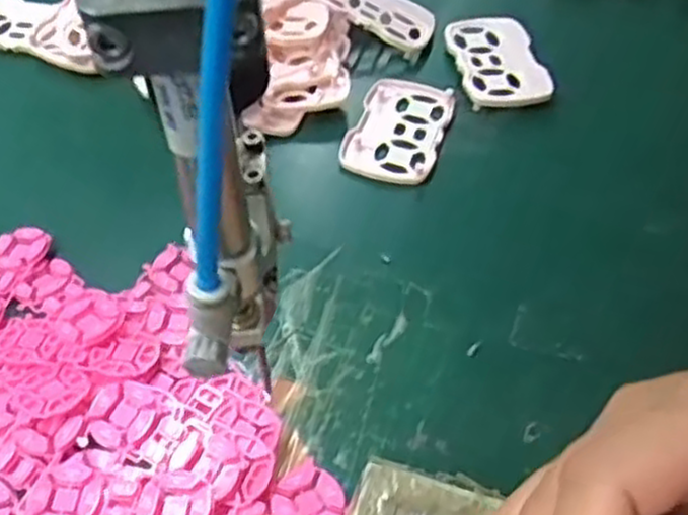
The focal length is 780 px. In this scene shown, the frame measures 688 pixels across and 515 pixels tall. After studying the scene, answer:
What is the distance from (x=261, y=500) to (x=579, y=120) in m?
0.321

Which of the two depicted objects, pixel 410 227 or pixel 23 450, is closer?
pixel 23 450

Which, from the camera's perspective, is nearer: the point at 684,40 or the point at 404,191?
the point at 404,191

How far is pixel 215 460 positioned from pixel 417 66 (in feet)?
1.052

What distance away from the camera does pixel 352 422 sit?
0.354 metres

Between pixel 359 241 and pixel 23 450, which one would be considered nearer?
pixel 23 450

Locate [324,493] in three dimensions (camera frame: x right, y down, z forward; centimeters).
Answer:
(-0.9, 10.1, 32.9)

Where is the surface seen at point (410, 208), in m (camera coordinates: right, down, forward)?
(0.037, -0.027, 0.449)

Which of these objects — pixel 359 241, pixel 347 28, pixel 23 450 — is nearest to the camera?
pixel 23 450

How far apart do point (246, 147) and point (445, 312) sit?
0.722 feet

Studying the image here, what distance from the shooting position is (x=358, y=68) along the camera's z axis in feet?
1.878

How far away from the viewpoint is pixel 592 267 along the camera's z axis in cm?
42.7

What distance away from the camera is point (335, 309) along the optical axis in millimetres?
398

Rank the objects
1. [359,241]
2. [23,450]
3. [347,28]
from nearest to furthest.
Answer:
[23,450] → [359,241] → [347,28]

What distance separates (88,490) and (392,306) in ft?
0.560

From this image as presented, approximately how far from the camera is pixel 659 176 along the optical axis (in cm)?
47.2

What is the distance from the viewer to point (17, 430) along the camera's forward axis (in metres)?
0.332

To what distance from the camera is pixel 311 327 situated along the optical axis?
0.389 m

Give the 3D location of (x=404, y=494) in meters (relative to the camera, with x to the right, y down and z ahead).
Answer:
(0.024, 0.094, 0.307)

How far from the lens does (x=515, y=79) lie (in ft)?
1.676

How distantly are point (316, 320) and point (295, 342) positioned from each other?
0.018 m

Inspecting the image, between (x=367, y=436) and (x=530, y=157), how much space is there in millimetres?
221

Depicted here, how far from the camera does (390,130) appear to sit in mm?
485
